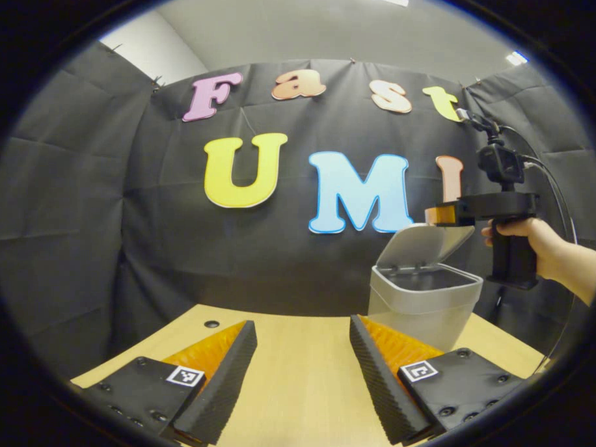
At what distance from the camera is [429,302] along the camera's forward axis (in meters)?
0.294

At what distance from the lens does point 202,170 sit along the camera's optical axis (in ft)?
2.809

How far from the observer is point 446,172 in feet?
2.525

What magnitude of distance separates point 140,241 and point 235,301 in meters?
0.635

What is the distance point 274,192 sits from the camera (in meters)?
0.823

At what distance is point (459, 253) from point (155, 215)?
1496mm

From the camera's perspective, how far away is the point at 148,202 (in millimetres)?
872

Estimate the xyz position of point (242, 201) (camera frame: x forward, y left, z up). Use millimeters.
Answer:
(833, 229, 105)

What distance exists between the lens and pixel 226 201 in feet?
2.748

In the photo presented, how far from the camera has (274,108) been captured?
0.849 metres

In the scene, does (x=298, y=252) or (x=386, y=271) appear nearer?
(x=386, y=271)

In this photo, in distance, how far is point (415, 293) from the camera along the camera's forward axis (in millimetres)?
301

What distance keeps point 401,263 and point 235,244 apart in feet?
2.072

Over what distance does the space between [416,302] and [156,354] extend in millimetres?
705

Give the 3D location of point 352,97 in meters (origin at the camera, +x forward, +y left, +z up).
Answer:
(0.820, -0.264, 0.699)

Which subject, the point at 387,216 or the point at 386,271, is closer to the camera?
the point at 386,271

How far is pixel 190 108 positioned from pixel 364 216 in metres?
1.110

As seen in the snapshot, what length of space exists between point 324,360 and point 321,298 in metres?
0.336

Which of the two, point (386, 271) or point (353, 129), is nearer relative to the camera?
point (386, 271)

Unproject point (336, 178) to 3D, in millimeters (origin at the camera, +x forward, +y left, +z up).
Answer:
(793, -150, 202)

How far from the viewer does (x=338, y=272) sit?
790 mm
